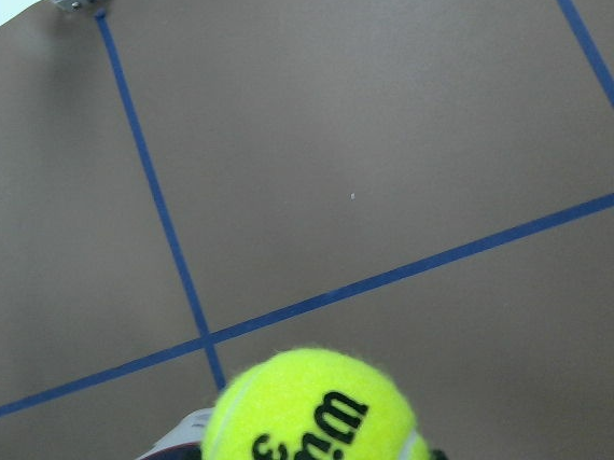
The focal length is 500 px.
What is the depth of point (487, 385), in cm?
39.4
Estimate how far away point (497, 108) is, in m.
0.42
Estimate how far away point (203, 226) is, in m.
0.47
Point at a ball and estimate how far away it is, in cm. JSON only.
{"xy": [308, 403], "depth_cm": 12.1}
